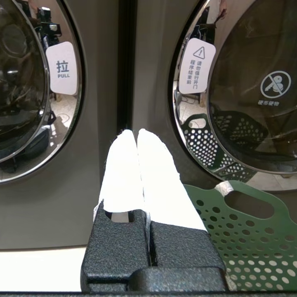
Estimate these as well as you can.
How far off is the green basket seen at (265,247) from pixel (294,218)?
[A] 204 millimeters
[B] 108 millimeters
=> [A]
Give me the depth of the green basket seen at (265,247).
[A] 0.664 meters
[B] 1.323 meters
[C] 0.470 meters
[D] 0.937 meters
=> [A]
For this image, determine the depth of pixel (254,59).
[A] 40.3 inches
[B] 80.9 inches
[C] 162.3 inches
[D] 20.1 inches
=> [D]
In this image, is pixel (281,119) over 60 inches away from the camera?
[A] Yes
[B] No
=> [B]
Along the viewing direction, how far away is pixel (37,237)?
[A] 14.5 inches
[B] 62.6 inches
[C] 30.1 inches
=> [C]
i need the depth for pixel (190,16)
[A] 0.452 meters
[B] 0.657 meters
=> [A]
